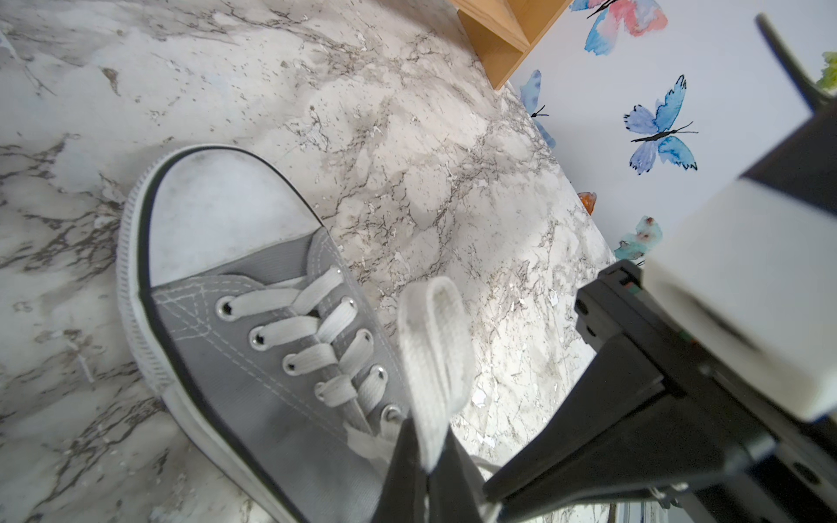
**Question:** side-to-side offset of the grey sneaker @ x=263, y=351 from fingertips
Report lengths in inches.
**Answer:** It's 2.5 inches to the left.

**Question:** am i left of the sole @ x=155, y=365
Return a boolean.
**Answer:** false

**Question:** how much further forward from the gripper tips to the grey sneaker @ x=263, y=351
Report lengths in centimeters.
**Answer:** 2.9 centimeters forward.

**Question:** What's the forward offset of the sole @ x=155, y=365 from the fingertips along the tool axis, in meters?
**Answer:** 0.017 meters or so.

